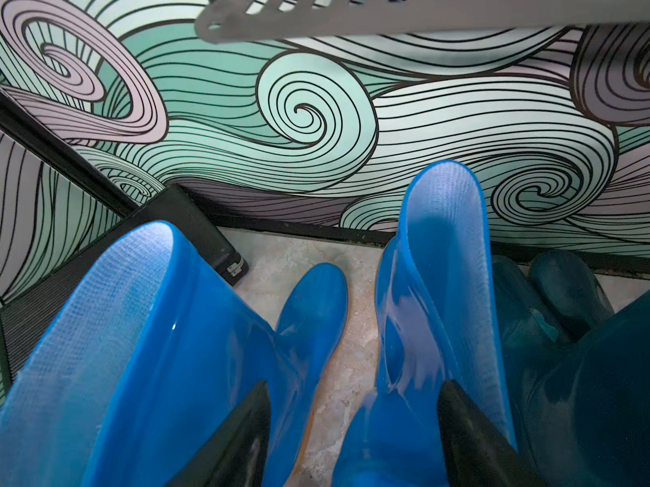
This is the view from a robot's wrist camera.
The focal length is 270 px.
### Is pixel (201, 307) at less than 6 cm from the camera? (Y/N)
N.

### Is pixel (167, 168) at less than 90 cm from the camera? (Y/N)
Y.

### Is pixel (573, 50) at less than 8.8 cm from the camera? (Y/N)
N.

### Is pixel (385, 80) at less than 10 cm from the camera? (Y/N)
N.

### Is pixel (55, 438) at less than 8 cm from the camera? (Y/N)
N.

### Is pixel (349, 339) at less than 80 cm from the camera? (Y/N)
Y.

